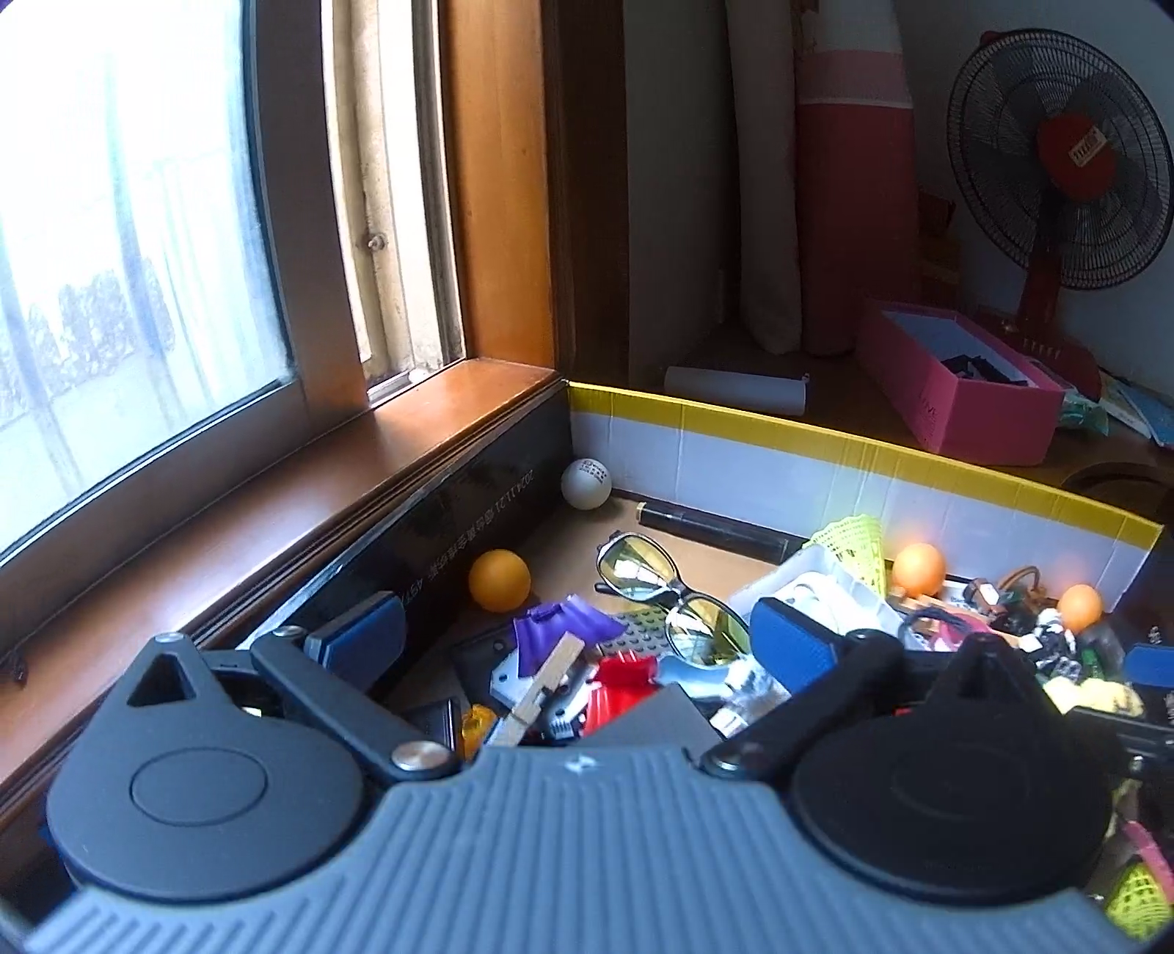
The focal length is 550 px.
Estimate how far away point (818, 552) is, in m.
0.315
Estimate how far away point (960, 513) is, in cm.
31.9
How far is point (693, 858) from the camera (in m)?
0.041
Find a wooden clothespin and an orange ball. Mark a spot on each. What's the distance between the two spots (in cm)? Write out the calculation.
Wooden clothespin: pixel (538, 691), depth ≈ 25.5 cm
Orange ball: pixel (499, 579), depth ≈ 33.2 cm
Offset in the image plane ≈ 5.1 cm
Depth offset = 33.2 - 25.5 = 7.7 cm
Straight-line distance = √(offset in the image plane² + depth offset²) = √(5.1² + 7.7²) = 9.2 cm
